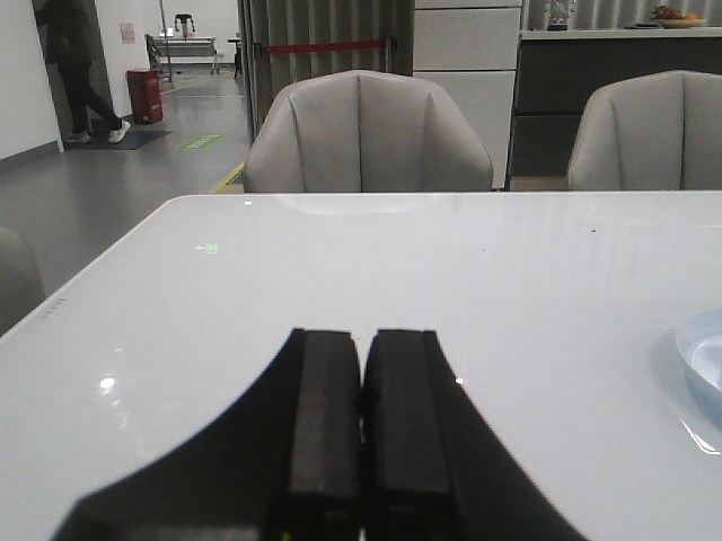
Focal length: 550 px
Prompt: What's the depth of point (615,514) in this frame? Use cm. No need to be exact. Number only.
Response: 31

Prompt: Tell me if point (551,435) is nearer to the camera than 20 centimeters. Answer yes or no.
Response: no

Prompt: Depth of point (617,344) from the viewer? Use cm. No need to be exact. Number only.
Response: 48

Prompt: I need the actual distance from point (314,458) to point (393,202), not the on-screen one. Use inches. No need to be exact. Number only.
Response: 32

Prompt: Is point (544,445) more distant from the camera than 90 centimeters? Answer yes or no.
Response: no

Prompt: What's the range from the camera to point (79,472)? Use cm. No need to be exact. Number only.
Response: 35

